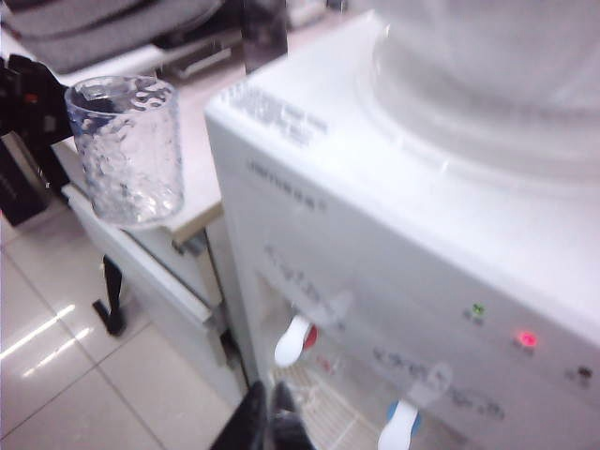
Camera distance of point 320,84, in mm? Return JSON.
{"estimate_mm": 291}

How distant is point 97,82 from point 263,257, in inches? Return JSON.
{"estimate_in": 7.7}

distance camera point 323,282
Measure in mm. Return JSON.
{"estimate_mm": 291}

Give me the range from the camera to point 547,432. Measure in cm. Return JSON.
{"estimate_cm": 21.8}

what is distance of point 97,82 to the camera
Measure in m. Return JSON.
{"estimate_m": 0.346}

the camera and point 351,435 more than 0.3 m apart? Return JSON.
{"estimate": true}

